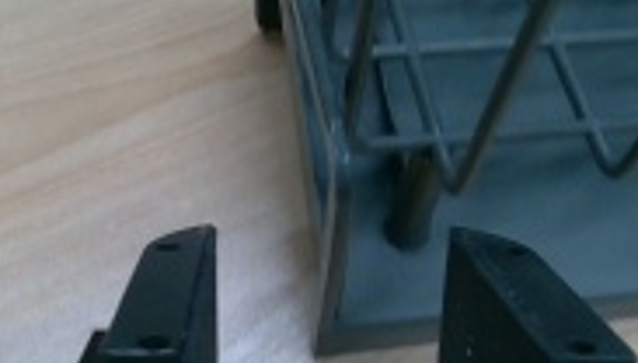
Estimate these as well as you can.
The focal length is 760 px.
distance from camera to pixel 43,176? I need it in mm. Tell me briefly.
Measured from the camera, pixel 43,176 is 173 mm away.

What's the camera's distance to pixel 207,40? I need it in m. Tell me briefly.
Relative to the camera, pixel 207,40 sits at a depth of 0.202 m.

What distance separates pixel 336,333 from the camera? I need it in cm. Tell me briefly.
Relative to the camera, pixel 336,333 sits at a depth of 14.6 cm.

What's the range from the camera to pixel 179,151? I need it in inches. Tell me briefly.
In this image, the depth of pixel 179,151 is roughly 7.1 in.

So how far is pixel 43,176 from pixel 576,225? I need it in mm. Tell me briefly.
From pixel 43,176 to pixel 576,225 it is 117 mm.

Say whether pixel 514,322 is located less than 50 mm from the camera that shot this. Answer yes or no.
No

